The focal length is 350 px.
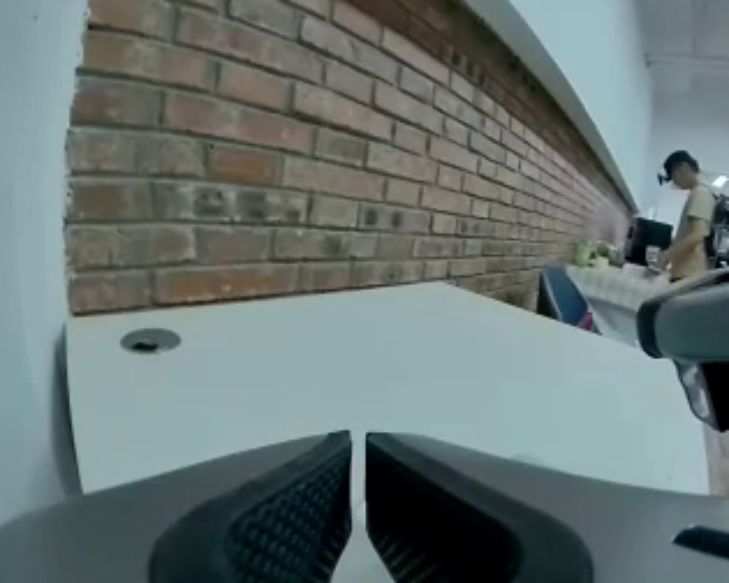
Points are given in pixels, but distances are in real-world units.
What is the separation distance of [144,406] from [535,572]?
1.025 feet

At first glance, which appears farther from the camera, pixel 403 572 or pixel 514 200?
pixel 514 200

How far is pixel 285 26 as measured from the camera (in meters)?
0.45

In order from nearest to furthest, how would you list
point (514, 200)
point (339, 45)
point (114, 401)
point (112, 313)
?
point (114, 401) < point (112, 313) < point (339, 45) < point (514, 200)

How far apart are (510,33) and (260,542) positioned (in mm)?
1064

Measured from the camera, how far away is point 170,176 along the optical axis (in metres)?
0.41

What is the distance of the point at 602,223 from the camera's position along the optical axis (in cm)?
262.9

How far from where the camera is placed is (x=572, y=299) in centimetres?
127.3

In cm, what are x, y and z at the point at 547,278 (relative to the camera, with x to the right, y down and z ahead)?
(65.5, -4.1, 117.2)

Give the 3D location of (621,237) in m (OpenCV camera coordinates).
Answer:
(3.198, -0.645, 3.762)

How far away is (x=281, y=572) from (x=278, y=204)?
1.727 feet

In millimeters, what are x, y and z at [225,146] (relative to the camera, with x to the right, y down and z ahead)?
(-196, -203, 449)

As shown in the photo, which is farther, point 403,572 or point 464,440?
point 464,440

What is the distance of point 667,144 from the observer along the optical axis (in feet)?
10.91

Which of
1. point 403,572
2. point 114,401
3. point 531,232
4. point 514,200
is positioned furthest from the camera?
point 531,232

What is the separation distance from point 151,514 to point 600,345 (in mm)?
726

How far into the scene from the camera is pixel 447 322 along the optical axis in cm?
60.7

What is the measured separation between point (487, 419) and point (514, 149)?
3.404 ft

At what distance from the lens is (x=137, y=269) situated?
1.358ft

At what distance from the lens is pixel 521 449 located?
29.0cm

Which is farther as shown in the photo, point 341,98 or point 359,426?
point 341,98

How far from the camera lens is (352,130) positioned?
0.60 meters
